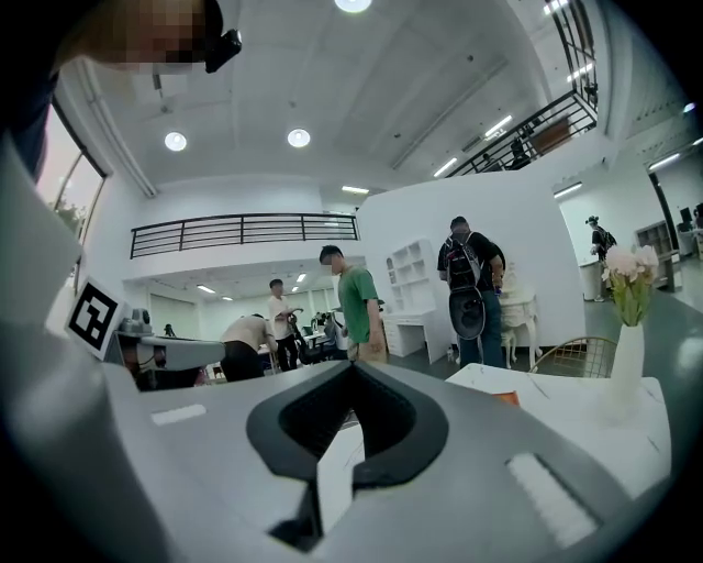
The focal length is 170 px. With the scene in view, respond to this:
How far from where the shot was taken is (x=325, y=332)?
10.335 ft

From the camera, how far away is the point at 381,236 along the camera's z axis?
3627 mm

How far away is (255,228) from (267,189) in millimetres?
1299

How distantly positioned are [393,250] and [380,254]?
45.8cm

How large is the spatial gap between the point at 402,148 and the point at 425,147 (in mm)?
862

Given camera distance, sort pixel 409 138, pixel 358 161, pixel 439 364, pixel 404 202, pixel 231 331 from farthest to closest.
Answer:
pixel 358 161 > pixel 409 138 > pixel 404 202 > pixel 439 364 > pixel 231 331

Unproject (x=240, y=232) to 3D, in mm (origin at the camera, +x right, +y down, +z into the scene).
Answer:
(-2755, -1144, 3474)

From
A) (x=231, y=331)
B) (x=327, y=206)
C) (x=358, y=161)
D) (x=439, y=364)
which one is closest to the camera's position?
(x=231, y=331)

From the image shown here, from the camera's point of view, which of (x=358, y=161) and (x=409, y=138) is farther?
(x=358, y=161)

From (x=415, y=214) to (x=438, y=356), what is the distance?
2347 mm

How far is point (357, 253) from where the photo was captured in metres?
4.436

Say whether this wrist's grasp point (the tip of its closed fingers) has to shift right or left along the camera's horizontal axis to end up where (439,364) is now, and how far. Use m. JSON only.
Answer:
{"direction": "right", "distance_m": 1.180}

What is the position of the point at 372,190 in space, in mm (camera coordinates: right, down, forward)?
(699, -3333, 5756)

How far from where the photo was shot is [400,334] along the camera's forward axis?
266.4 cm

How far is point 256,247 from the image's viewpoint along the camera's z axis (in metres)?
3.414

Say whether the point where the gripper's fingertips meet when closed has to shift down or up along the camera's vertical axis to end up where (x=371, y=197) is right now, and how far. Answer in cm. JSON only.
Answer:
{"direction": "up", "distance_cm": 204.7}

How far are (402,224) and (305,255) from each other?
90.45 inches

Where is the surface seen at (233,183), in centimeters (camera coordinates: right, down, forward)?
(-335.1, -268.9, 362.7)

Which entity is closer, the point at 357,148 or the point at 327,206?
the point at 357,148

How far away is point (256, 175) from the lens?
12.751ft

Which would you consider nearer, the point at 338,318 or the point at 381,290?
the point at 338,318

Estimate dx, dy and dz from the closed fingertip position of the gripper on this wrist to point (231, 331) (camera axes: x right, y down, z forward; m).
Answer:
(-1.078, 0.402, 1.131)

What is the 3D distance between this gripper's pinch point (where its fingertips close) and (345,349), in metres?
3.090

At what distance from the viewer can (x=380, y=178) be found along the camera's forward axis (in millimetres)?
5642

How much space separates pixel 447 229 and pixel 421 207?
0.651 m

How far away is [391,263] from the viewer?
323.4cm

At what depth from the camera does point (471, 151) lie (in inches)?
173.39
